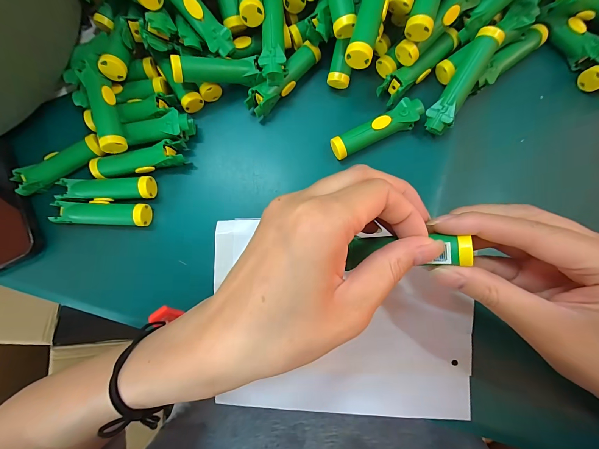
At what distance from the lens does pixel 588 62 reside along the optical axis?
0.240m

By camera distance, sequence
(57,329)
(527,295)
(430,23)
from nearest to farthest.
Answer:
(527,295) → (430,23) → (57,329)

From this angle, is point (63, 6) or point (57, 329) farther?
point (57, 329)

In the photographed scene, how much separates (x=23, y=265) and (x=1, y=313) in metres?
0.579

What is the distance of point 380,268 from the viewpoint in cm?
13.7

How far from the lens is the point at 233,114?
0.262m

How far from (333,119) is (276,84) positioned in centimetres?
6.5

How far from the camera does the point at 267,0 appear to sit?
22.7 centimetres

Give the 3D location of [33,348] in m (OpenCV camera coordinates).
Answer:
(-0.668, 0.313, 0.692)

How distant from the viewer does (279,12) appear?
9.02 inches

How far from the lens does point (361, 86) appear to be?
0.255 metres

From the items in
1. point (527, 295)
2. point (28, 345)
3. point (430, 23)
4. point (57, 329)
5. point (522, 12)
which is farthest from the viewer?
point (28, 345)

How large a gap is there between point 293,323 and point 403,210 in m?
0.080

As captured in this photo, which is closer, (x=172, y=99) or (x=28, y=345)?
(x=172, y=99)

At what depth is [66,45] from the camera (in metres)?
0.239

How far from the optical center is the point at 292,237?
0.372 ft

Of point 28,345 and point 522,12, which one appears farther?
point 28,345

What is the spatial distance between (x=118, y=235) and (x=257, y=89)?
0.595ft

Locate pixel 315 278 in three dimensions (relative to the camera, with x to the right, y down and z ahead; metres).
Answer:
(0.007, 0.022, 0.112)

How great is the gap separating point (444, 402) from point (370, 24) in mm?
302

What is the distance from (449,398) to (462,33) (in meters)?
0.305

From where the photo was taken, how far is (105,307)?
0.244m

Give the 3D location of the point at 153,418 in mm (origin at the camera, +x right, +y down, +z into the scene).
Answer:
(-78, 104, 148)
